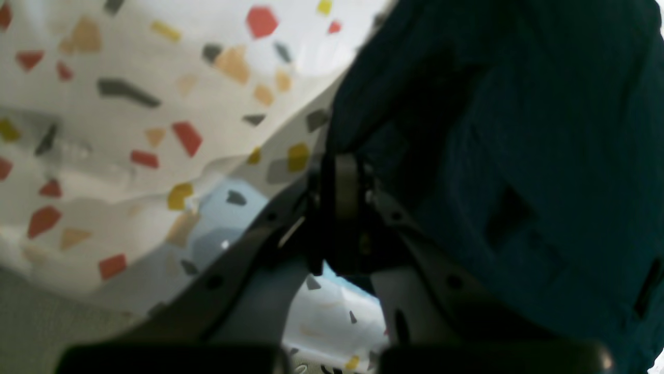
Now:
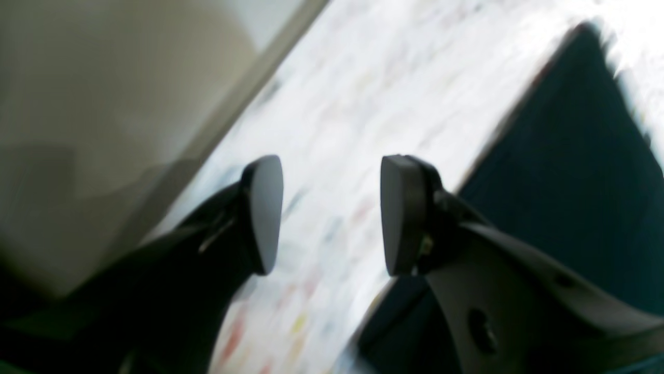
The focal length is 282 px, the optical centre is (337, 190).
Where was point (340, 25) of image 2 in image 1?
out of view
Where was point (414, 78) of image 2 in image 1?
out of view
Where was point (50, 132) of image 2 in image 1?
out of view
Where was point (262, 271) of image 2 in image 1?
on the gripper
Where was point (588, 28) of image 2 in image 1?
out of view
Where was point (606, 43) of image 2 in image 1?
out of view
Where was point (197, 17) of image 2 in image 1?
out of view
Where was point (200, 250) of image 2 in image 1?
on the gripper
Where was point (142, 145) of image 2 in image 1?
out of view
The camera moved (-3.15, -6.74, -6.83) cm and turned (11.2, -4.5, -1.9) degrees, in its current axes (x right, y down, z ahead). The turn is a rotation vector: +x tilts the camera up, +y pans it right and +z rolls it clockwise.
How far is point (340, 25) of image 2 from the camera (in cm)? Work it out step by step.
Match in image 1: out of view, so can't triangulate
Depth ≈ 18.9 cm
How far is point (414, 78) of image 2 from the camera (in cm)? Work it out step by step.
Match in image 1: out of view, so can't triangulate
Depth ≈ 20.9 cm
